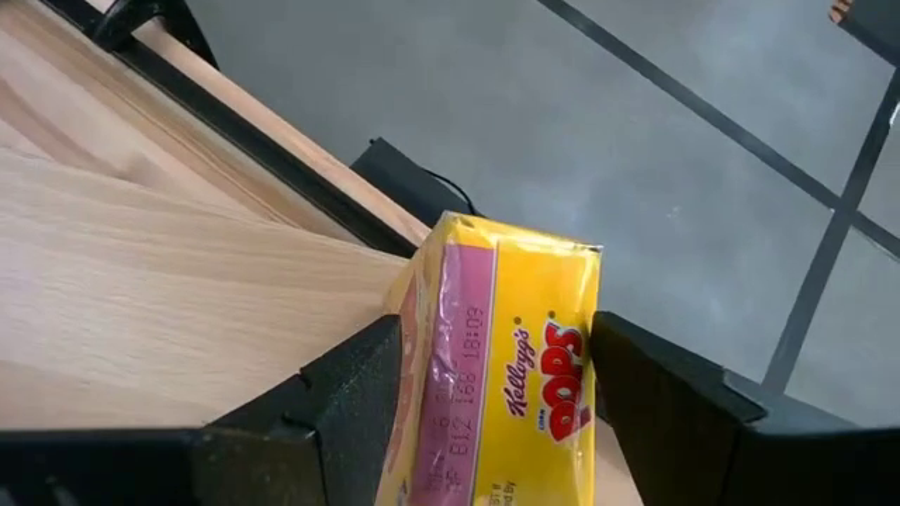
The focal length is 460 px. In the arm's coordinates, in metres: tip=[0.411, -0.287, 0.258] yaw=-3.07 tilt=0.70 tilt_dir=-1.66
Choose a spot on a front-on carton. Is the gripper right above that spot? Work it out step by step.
Front-on carton: at (513, 373)
Where the gripper would land: (503, 331)
Gap right in the image ≈ 0.001 m
Gap up in the image ≈ -0.009 m
Image right, in the arm's axes = (cos(yaw), sin(yaw)) = (cos(-3.07), sin(-3.07)) = (-0.997, -0.072)
Image up, in the arm's axes = (-sin(yaw), cos(yaw)) = (0.072, -0.997)
Move = gap right * image right + gap up * image up = 0.001 * (-0.997, -0.072) + (-0.009) * (0.072, -0.997) = (-0.002, 0.009) m
Target = tip + move = (0.411, -0.287) + (-0.002, 0.009) = (0.409, -0.278) m
Length of the move = sqrt((-0.002)^2 + 0.009^2) = 0.009 m
Lined up (within 0.02 m)? 0.009 < 0.02, so yes
